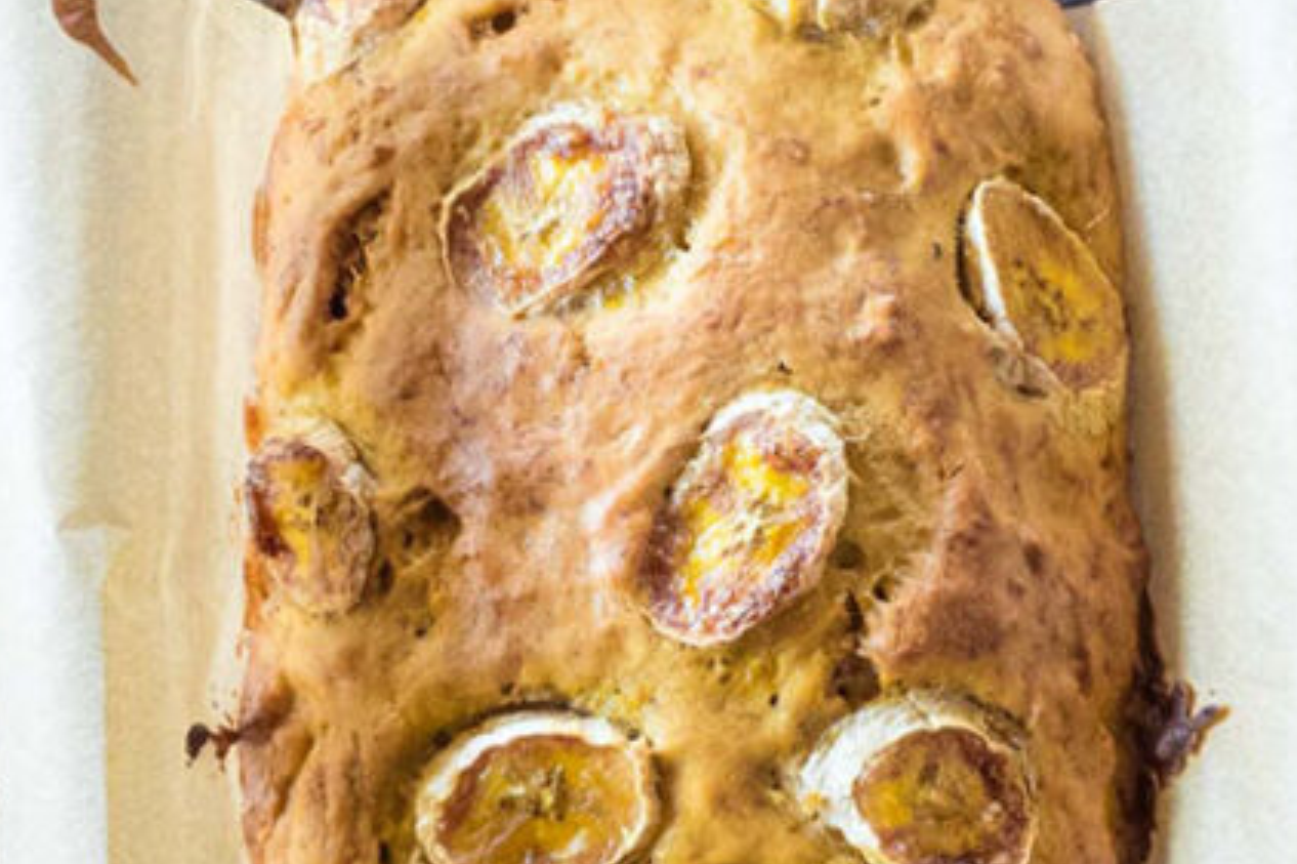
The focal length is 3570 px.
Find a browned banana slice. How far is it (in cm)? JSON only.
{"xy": [748, 518], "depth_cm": 41.7}
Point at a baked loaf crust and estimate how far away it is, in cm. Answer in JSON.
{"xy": [696, 631], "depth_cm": 41.8}
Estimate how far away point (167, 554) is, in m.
0.42
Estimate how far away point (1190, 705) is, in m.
0.43
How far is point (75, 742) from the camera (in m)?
0.41
